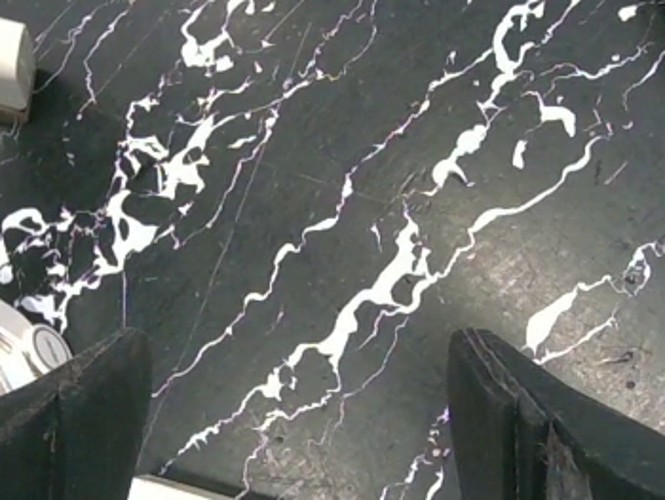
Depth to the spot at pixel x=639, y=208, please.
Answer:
27.5 centimeters.
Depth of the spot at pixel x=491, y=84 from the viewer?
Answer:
29.3 centimeters.
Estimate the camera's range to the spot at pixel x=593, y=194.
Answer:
27.9 centimeters.
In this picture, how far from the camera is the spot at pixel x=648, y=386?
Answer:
26.7 centimeters.
